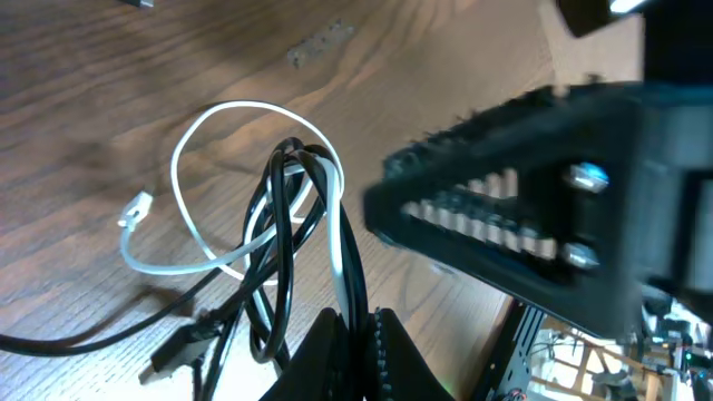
* **the spot at [579, 257] distance to camera:** 9.5 cm.
* **the spot at [437, 295] distance to camera:** 40.4 cm.
* **the spot at [195, 231] distance to camera:** 23.0 cm.
* **the spot at [304, 352] distance to camera:** 6.9 cm.
* **the spot at [486, 62] distance to camera:** 49.5 cm.
* **the spot at [638, 150] distance to camera:** 8.1 cm.
* **sensor-to-spot at [517, 174] distance:** 9.8 cm.
